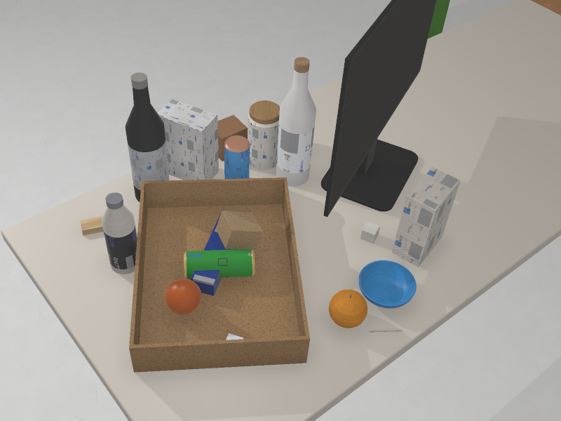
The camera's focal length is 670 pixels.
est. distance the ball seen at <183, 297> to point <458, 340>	1.24 metres.
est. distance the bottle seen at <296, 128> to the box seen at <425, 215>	0.32 metres.
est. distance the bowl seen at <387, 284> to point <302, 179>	0.32 metres.
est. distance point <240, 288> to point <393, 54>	0.54 metres.
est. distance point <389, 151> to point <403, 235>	0.32 metres.
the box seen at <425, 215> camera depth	1.26 metres.
